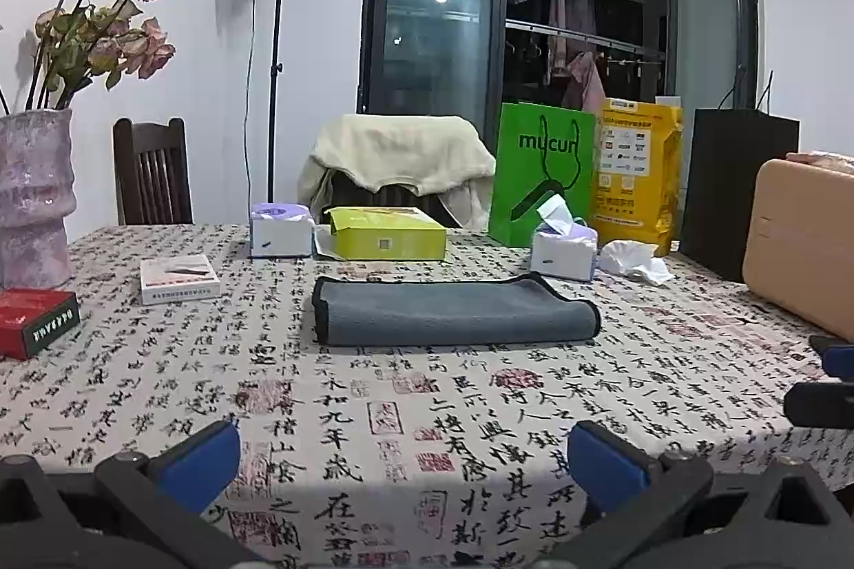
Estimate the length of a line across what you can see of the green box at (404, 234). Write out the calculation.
True size ≈ 17.9 cm
Endpoints: (331, 234), (446, 234)
Apparent size = 446 - 331 = 115 px
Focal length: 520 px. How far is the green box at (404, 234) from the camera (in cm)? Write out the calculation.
Distance from the camera = focal length × true size / apparent size = 520 × 17.9 / 115 = 80.9 cm
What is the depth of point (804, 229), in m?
0.597
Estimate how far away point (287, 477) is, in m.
0.298
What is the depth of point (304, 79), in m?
2.030
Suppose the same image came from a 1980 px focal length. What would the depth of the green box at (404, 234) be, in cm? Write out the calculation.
Distance from the camera = focal length × true size / apparent size = 1980 × 17.9 / 115 = 308.2 cm
